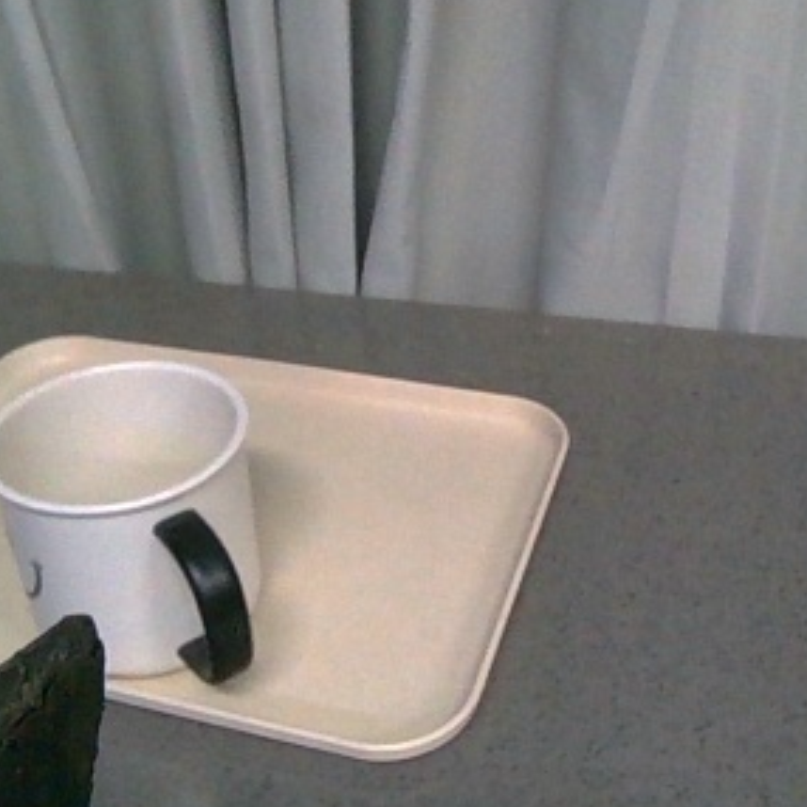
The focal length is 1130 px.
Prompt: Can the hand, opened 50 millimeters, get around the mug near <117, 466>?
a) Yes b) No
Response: b)

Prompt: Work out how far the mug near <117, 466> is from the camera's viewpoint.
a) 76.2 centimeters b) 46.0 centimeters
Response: b)

